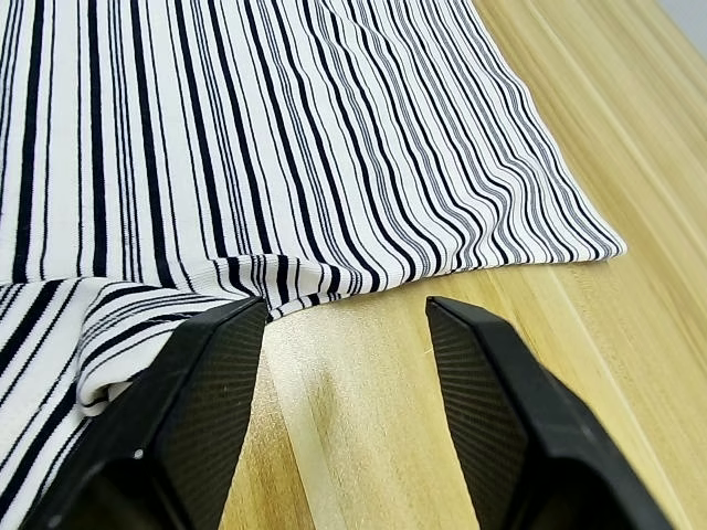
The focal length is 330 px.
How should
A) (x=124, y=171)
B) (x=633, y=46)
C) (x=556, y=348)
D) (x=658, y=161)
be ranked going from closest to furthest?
(x=124, y=171) < (x=556, y=348) < (x=658, y=161) < (x=633, y=46)

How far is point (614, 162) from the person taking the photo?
0.913 feet

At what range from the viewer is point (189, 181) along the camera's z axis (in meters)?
0.138

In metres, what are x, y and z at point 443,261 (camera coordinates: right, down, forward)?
(0.045, -0.011, 0.166)

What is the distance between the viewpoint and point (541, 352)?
170 millimetres

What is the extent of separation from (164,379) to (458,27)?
1.140 feet

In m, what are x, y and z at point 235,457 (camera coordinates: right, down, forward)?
(-0.028, 0.042, 0.082)

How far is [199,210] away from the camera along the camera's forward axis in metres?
0.135

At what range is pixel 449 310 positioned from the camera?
85mm

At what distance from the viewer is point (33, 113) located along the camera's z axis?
12.5cm

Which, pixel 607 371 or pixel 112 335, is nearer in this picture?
pixel 112 335

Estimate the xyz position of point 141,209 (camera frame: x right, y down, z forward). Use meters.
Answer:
(-0.079, -0.028, 0.127)

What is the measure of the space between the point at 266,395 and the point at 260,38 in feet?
0.632

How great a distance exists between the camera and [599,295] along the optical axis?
200mm

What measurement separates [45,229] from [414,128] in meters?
0.188

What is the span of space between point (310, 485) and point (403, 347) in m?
0.064

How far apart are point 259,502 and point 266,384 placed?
3.7 cm

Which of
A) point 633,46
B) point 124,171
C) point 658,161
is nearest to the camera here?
point 124,171

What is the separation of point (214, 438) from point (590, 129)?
360 mm

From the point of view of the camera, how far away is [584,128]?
284mm

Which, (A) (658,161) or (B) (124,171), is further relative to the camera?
(A) (658,161)

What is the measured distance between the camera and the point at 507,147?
234 millimetres

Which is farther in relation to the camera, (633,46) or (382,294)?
(633,46)
